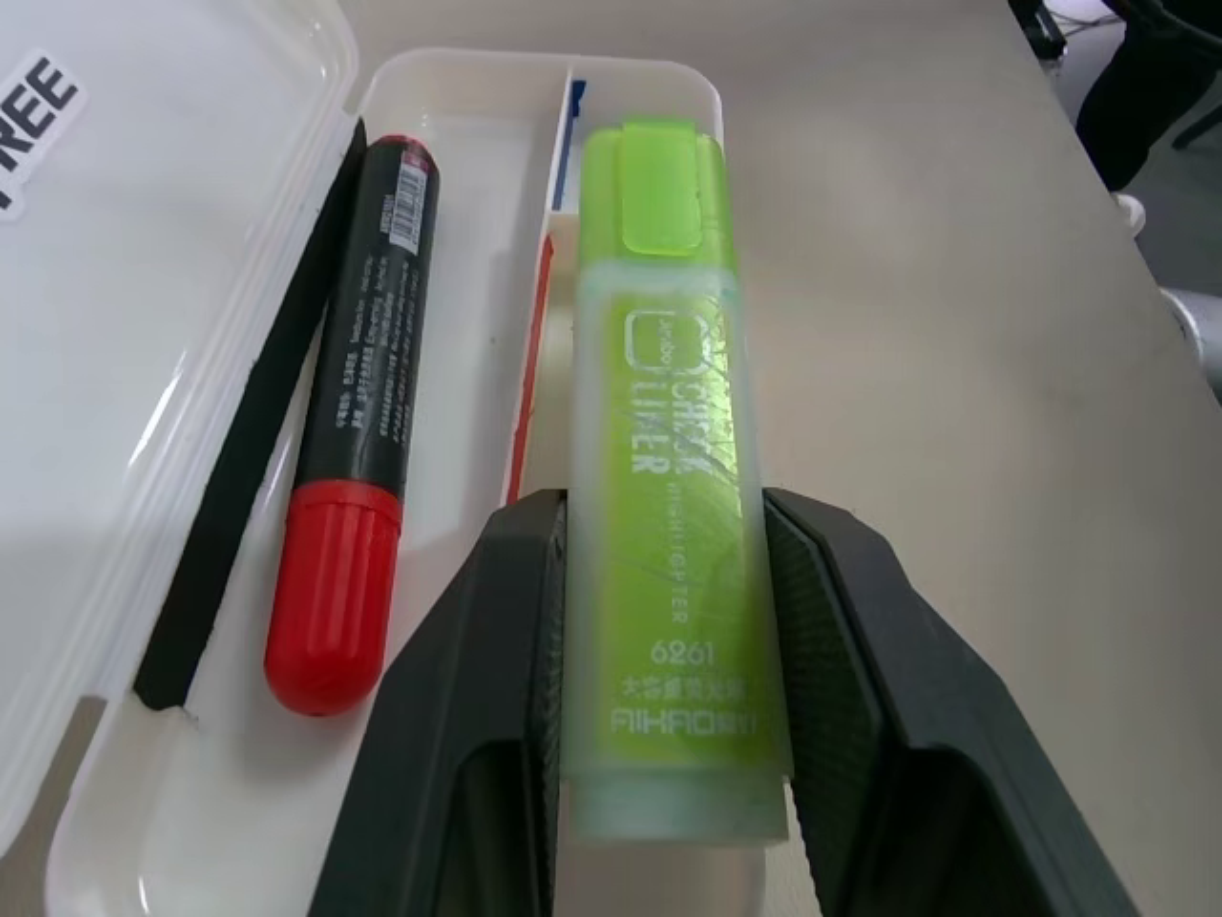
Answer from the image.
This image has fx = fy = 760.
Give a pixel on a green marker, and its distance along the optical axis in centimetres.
<673, 478>, 9.1 centimetres

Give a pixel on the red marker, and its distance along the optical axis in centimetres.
<354, 518>, 11.7 centimetres

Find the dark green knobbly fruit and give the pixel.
no dark green knobbly fruit visible

